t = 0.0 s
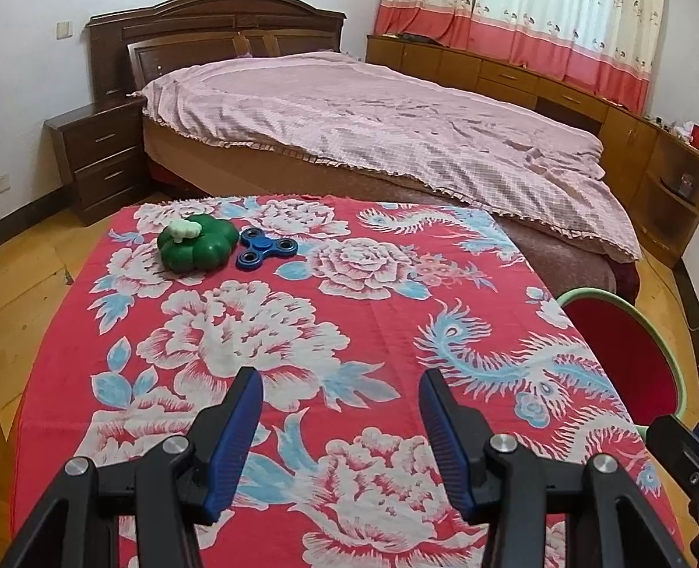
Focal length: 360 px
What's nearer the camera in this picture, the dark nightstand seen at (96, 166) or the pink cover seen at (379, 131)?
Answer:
pink cover
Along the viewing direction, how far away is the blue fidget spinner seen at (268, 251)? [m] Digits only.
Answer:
0.39
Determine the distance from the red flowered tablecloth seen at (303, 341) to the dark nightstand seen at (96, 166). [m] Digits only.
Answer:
1.56
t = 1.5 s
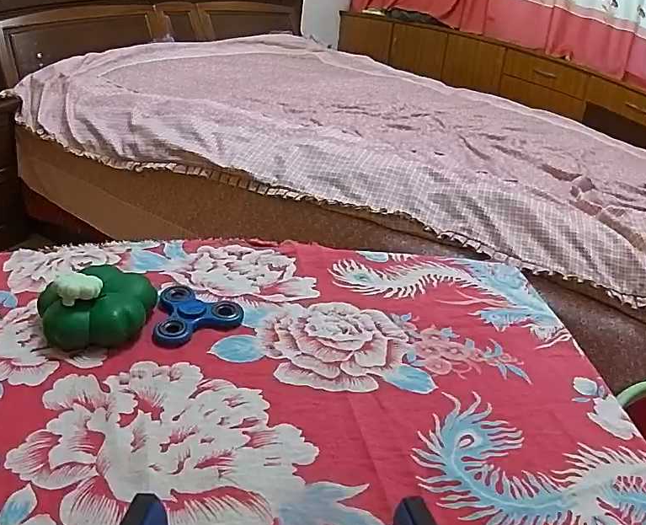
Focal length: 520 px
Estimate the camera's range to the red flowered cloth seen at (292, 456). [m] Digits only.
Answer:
0.29
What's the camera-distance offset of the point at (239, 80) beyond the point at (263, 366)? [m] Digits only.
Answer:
1.35
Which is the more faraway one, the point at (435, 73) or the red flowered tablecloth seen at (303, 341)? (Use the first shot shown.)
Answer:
point at (435, 73)
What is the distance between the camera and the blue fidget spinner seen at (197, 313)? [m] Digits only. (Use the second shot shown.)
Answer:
0.38
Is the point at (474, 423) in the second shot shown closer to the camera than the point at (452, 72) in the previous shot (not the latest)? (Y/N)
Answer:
Y.
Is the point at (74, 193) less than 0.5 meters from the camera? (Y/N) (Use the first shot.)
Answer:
N.
